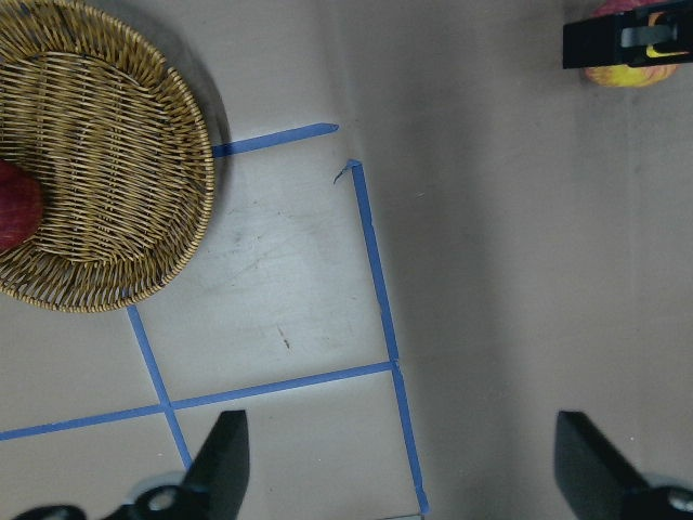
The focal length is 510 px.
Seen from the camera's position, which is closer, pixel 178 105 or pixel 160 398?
pixel 178 105

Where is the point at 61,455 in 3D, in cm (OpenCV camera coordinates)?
(-31.7, 21.1, 54.2)

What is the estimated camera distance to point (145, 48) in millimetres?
375

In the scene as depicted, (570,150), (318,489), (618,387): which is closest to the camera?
(570,150)

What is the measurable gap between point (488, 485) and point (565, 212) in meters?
0.310

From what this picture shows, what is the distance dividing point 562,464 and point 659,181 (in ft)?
1.321

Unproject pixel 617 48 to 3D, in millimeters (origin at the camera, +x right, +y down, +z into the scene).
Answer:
(153, -123, 294)

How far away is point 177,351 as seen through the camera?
50.2 cm

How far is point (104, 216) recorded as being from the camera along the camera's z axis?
1.468ft

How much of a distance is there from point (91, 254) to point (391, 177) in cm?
28.0

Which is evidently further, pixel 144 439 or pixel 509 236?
pixel 144 439

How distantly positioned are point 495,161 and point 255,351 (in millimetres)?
290

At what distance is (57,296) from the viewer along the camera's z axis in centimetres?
44.9

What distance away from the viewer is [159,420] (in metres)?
0.528

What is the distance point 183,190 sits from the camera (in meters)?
0.438

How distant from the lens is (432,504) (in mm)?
562

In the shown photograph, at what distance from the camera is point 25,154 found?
0.432 meters

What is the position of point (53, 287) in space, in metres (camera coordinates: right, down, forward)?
(-0.270, 0.025, 0.450)

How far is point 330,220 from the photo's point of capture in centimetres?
46.0

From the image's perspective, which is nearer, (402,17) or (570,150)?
(402,17)

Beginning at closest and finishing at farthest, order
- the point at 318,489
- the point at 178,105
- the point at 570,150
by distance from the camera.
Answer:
the point at 178,105 → the point at 570,150 → the point at 318,489

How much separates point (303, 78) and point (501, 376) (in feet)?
1.122

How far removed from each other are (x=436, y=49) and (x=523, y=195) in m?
0.147
